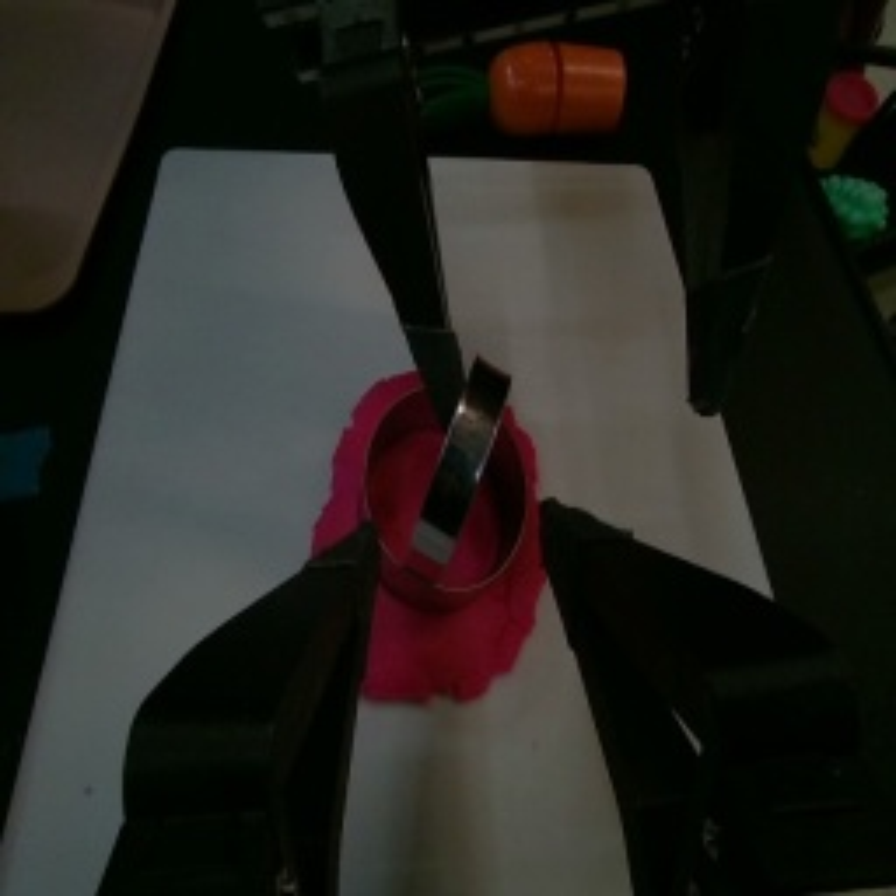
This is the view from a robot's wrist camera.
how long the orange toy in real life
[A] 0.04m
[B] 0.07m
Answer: [B]
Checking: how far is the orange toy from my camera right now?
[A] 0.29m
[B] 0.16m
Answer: [A]
